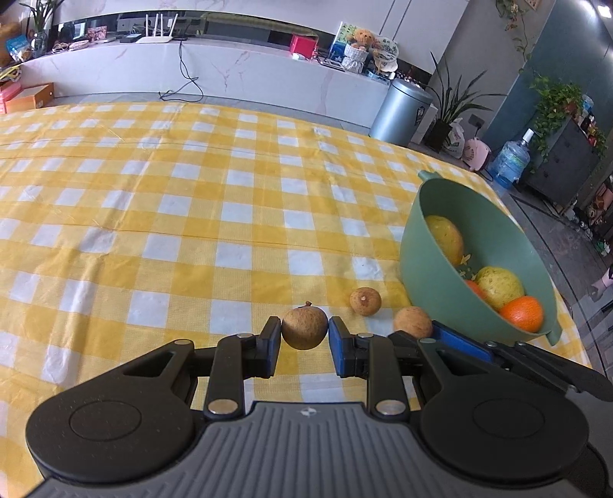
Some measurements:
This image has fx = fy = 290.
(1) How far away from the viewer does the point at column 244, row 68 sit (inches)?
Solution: 50.5 inches.
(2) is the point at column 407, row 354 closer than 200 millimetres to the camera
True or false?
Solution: True.
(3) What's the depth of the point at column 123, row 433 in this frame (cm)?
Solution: 4.3 centimetres.
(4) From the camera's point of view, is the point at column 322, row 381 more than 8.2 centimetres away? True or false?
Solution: True.
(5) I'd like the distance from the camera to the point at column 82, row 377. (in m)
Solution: 0.133 metres.
